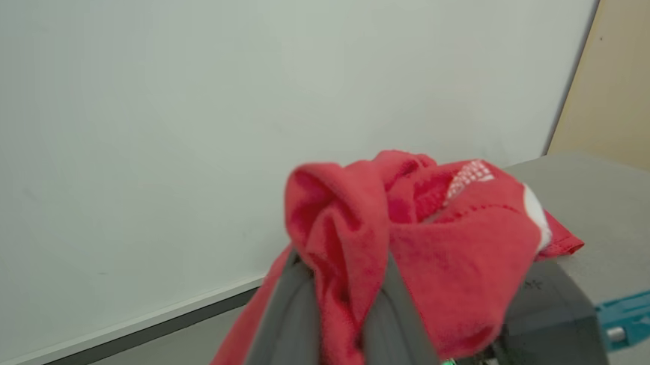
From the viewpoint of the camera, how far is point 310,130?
31.79 inches

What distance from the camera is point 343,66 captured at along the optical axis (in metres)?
0.798

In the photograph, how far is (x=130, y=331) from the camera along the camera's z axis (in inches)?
28.26

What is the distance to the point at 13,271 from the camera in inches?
22.08

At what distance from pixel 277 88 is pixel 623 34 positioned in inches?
51.39

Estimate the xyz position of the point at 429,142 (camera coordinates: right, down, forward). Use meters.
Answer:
(0.312, -0.119, 1.078)

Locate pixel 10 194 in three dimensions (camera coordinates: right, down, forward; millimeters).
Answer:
(-459, 17, 524)

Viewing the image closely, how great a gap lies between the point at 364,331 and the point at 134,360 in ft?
2.766

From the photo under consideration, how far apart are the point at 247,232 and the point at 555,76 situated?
1.371m

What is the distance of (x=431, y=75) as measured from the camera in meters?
0.974

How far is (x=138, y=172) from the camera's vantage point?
0.623 meters

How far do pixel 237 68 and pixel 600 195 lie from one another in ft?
2.620

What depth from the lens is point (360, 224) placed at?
2.91 inches

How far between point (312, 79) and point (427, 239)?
0.714m

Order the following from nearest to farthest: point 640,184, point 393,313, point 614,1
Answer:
point 393,313 → point 640,184 → point 614,1

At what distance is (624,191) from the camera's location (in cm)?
79.4

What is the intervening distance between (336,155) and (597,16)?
1192 millimetres

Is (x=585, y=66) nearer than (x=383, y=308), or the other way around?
(x=383, y=308)

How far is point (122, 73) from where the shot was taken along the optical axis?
55.6 cm

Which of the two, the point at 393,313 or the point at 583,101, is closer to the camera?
the point at 393,313

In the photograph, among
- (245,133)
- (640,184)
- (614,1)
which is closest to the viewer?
(245,133)

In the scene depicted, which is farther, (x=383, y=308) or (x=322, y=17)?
(x=322, y=17)

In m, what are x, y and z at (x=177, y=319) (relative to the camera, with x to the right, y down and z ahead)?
(-0.311, 0.290, 0.771)
